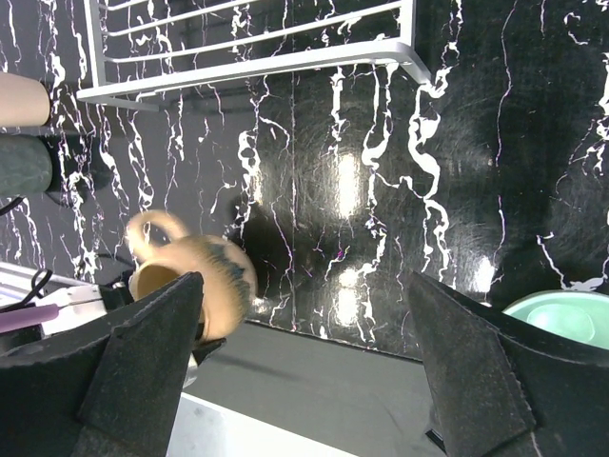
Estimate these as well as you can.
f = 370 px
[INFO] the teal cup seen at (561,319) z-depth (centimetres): 26.7
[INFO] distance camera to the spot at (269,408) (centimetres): 41.9
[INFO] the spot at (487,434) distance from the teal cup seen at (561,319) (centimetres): 23.3
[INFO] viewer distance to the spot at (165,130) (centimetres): 41.6
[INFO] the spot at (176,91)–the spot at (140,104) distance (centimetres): 4.1
